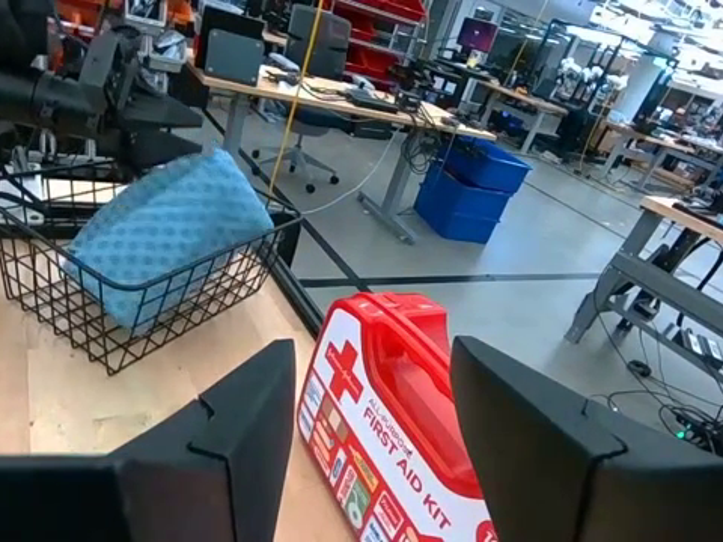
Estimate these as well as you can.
Tell me the distance from the camera to the point at (217, 438). Measure in m.
Answer:
The point at (217, 438) appears at a camera distance of 0.061 m.
What depth does the camera see the point at (681, 73) at? Measure in m.
Answer:
The point at (681, 73) is at a depth of 5.356 m.
How far is it from the point at (39, 360) over to the point at (681, 73)? Measure in m.
Answer:
The vector from the point at (39, 360) to the point at (681, 73) has a length of 6.505 m.
Verify: the point at (389, 458) has smaller depth from the camera than the point at (83, 88). Yes or no?
Answer:
Yes
Please tell me the depth of the point at (668, 351) as seen from the camera. Measure in m.
Answer:
The estimated depth of the point at (668, 351) from the camera is 2.927 m.
